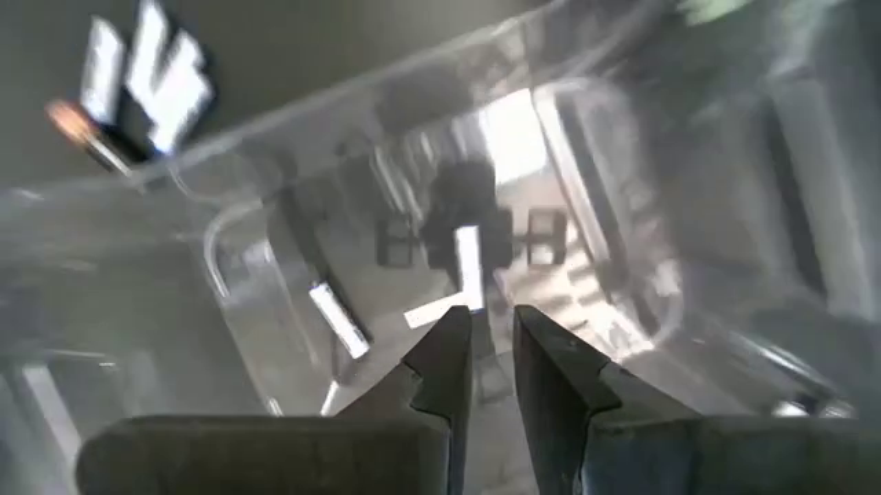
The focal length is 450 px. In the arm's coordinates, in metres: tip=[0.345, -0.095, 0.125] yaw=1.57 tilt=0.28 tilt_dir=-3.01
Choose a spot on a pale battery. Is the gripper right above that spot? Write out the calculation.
Pale battery: at (468, 261)
Going straight down, the gripper lands at: (472, 265)
Offset right in the image ≈ -0.002 m
Offset up in the image ≈ 0.002 m
Image right, in the arm's axes = (cos(yaw), sin(yaw)) = (cos(1.57), sin(1.57)) = (0.001, 1.000)
Image up, in the arm's axes = (-sin(yaw), cos(yaw)) = (-1.000, 0.001)
Move = offset right × image right + offset up × image up = -0.002 × (0.001, 1.000) + 0.002 × (-1.000, 0.001) = (-0.002, -0.002) m
Target = tip + move = (0.345, -0.095) + (-0.002, -0.002) = (0.343, -0.097) m
Distance to move = √((-0.002)² + (-0.002)²) = 0.003 m
Lined up (within 0.02 m)? 0.003 < 0.02, so yes
